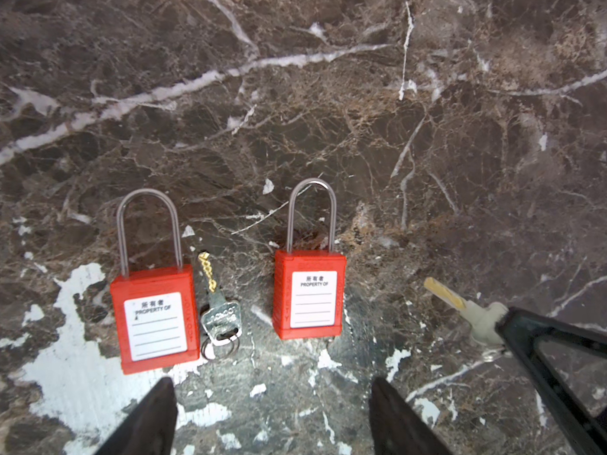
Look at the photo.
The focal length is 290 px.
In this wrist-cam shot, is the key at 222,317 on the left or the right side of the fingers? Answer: left
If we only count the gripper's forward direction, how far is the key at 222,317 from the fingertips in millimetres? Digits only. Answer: 71
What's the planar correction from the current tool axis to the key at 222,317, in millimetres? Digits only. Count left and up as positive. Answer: 27, -34
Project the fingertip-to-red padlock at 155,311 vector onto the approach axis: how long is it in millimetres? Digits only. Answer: 53
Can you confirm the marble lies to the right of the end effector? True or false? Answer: true
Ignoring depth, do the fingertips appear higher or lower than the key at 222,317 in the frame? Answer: lower
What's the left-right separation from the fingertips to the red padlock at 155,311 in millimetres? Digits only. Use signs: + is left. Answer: 56
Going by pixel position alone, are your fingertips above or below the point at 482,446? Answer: above
